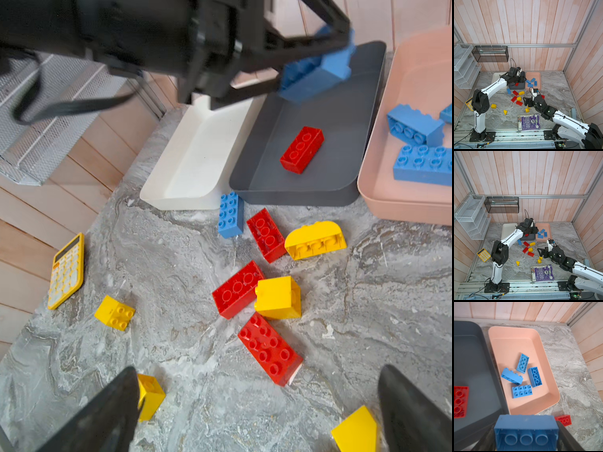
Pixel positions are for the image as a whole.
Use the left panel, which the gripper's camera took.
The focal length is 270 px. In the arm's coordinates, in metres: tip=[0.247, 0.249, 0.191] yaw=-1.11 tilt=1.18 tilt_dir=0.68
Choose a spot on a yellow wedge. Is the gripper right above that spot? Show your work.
Yellow wedge: at (357, 436)
Spot straight below the gripper: (345, 415)
Offset right in the image ~ 0.005 m
Offset up in the image ~ -0.013 m
Image right, in the arm's axes = (cos(yaw), sin(yaw)) = (cos(-1.11), sin(-1.11)) = (0.445, -0.896)
Image up, in the arm's axes = (-sin(yaw), cos(yaw)) = (0.896, 0.445)
Move = offset right * image right + offset up * image up = 0.005 * (0.445, -0.896) + (-0.013) * (0.896, 0.445) = (-0.009, -0.010) m
Goal = tip + move = (0.247, 0.249) + (-0.009, -0.010) = (0.238, 0.239) m
Length of the move = sqrt((-0.009)**2 + (-0.010)**2) = 0.013 m
Lined up (within 0.02 m)? 0.013 < 0.02, so yes
